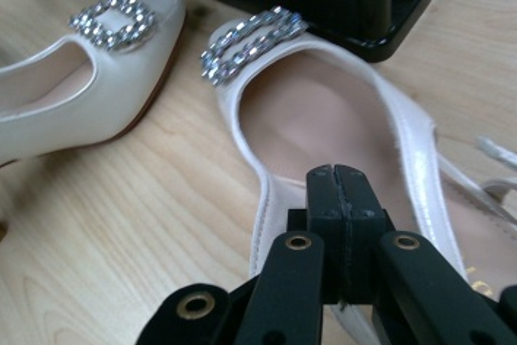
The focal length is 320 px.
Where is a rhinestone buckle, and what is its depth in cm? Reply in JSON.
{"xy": [124, 40], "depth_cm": 18.7}
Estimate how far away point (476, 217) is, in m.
0.137
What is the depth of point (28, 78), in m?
0.210
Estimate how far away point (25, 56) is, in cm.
28.2
